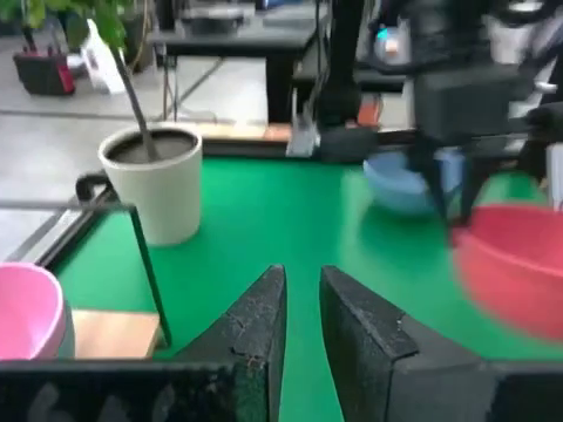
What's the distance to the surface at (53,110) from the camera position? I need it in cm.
Maybe 360.4 centimeters.
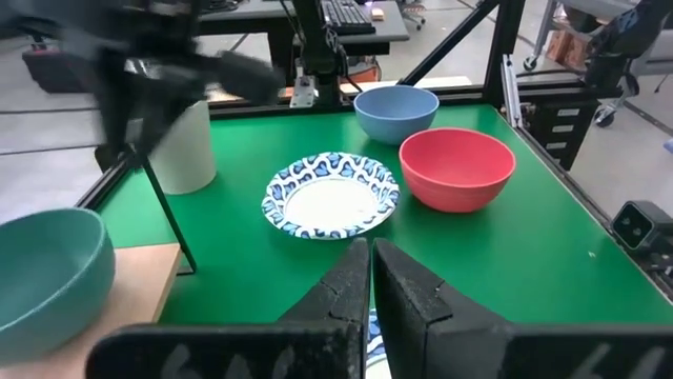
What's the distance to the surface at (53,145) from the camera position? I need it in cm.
Maybe 272.6 centimeters.
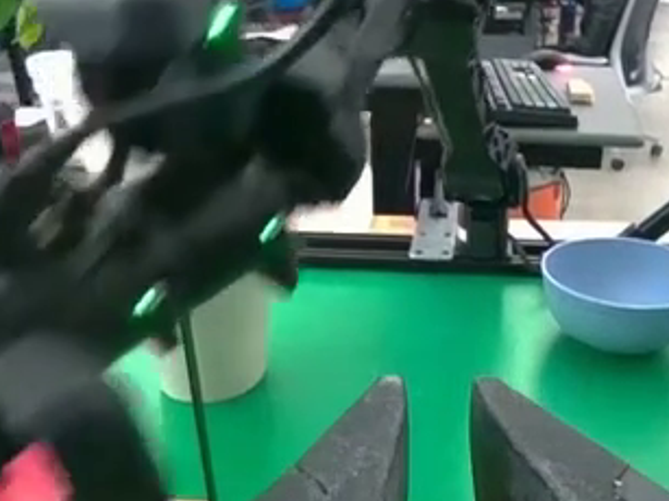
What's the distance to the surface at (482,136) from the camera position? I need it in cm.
Maybe 67.9 centimeters.
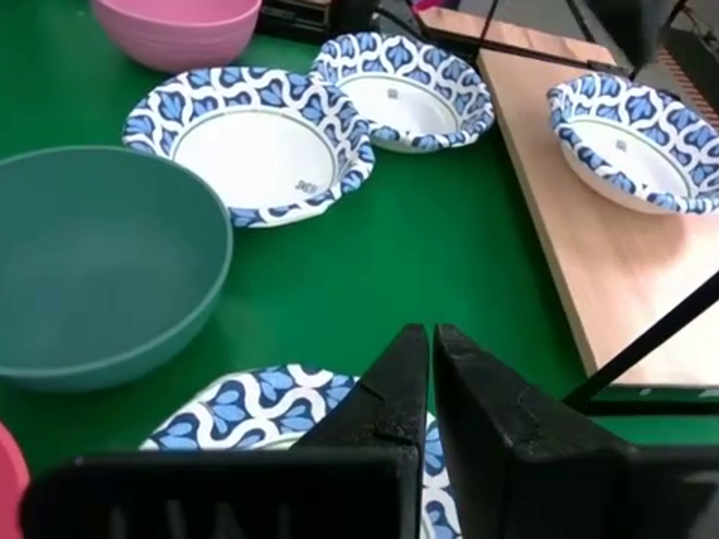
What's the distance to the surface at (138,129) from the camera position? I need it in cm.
Maybe 36.5 centimeters.
